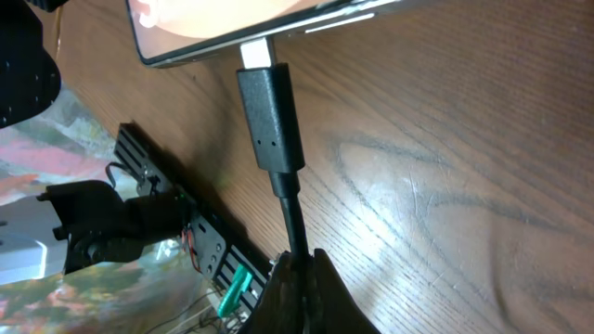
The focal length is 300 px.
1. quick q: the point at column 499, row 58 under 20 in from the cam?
Yes.
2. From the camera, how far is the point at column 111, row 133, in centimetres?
55.6 cm.
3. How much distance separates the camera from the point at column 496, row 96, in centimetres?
21.5 cm.
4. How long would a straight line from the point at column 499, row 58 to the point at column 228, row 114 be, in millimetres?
277 mm.
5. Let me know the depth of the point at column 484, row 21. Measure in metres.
0.215 m.
